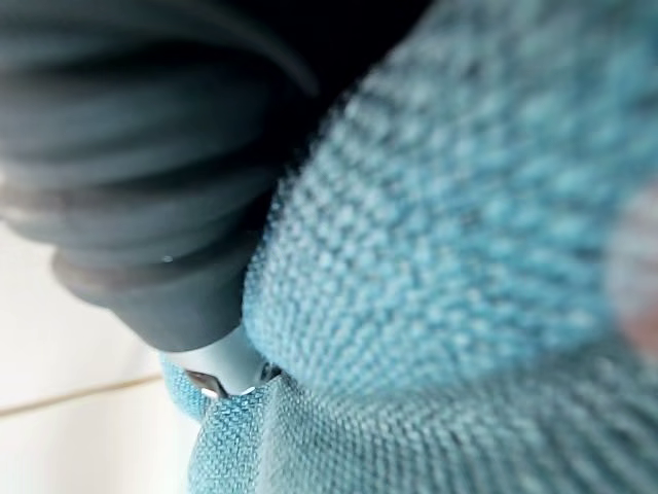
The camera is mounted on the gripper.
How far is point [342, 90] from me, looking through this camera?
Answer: 4.6cm
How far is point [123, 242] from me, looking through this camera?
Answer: 5.3cm
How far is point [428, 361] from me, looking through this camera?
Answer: 4.5cm
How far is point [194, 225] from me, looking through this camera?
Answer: 5.5cm
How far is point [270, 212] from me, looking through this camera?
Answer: 6.4cm
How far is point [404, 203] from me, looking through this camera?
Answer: 4.3cm
